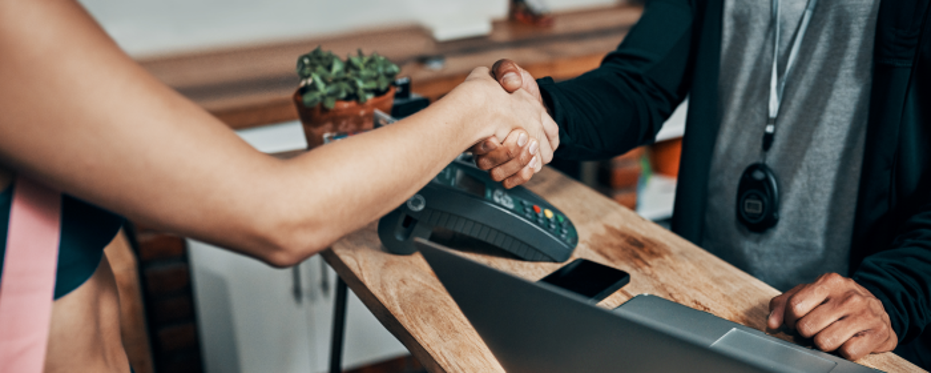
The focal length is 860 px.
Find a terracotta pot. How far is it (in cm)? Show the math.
Location: (339, 116)
Edge pixels: (301, 123), (393, 103)
Span in pixels = √((393 - 301)² + (123 - 103)²) = 94 px
Actual span ≈ 10.7 cm
Distance from the camera = focal length · actual span / span in pixels = 860 · 10.7 / 94 = 97.9 cm
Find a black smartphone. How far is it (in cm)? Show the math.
Location: (588, 279)
Edge pixels: (543, 277), (629, 281)
Span in pixels = √((629 - 543)² + (281 - 277)²) = 86 px
Actual span ≈ 7.8 cm
Distance from the camera = focal length · actual span / span in pixels = 860 · 7.8 / 86 = 78.0 cm
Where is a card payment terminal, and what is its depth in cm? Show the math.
Location: (482, 215)
Edge pixels: (383, 217), (575, 228)
Span in pixels = √((575 - 383)² + (228 - 217)²) = 192 px
Actual span ≈ 18.2 cm
Distance from the camera = focal length · actual span / span in pixels = 860 · 18.2 / 192 = 81.5 cm
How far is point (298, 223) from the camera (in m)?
0.57
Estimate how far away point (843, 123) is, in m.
0.90
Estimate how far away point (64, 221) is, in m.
0.58
